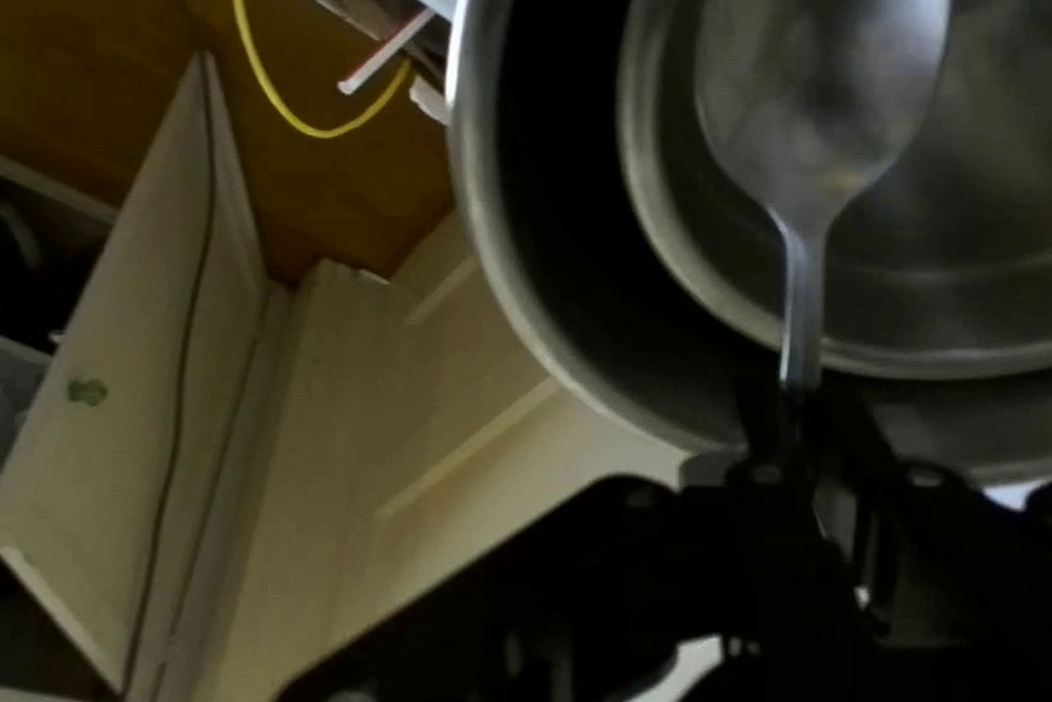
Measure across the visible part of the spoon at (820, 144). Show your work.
Actual size ≈ 3.6 cm
Edges: (704, 134), (902, 152)
Apparent size = √((902 - 704)² + (152 - 134)²) = 199 px
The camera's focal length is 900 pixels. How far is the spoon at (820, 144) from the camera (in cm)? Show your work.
Depth = focal length × actual size / apparent size = 900 × 3.6 / 199 = 16.3 cm
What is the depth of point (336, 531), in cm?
126.1
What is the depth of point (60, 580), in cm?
78.5
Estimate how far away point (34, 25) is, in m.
1.216
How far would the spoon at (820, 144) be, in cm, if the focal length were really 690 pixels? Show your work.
Depth = focal length × actual size / apparent size = 690 × 3.6 / 199 = 12.5 cm
